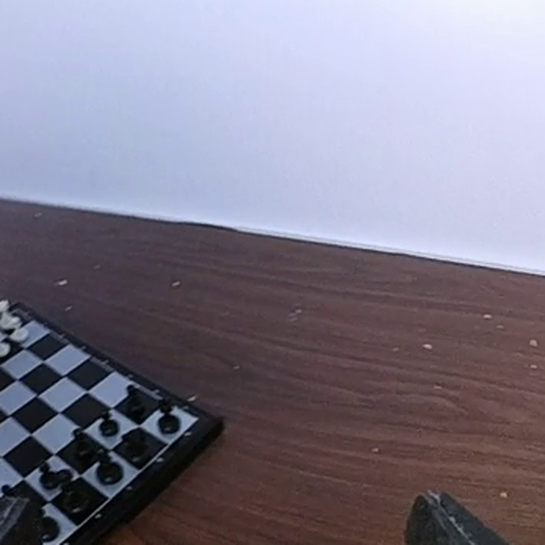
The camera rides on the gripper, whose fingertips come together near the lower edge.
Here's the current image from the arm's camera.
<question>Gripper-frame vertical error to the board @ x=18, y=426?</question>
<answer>Down by 20.8 centimeters</answer>
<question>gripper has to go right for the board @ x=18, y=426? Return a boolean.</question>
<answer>False</answer>
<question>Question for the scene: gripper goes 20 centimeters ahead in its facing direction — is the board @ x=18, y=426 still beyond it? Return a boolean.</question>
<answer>True</answer>
